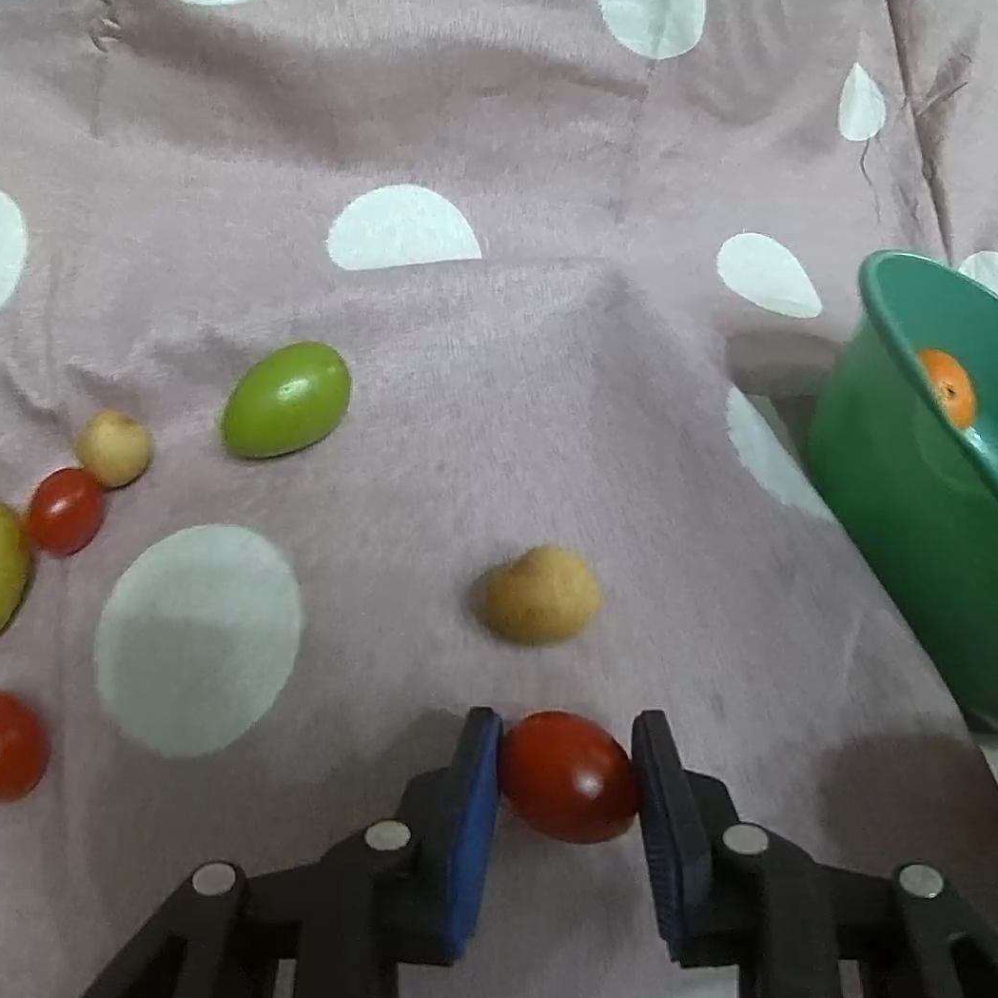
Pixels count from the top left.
Measured against the red tomato at pixel (569,790), the bowl at pixel (888,455) falls to the right in the image.
Moving the green fruit at pixel (285,400) over to the bowl at pixel (888,455) requires a horizontal shift in the frame to the right.
Shifting the tan fruit at pixel (538,595) onto where the red tomato at pixel (569,790) is means going, along the camera's axes, 0.8 cm right, 3.6 cm down and 3.4 cm back.
For the small pale fruit at pixel (114,447) to get to the tan fruit at pixel (538,595), it must be dragged across the image to the right.
In image terms, the vertical direction the red tomato at pixel (569,790) must move to reach the small pale fruit at pixel (114,447) is up.
The vertical direction in the picture that takes the red tomato at pixel (569,790) to the bowl at pixel (888,455) is up.
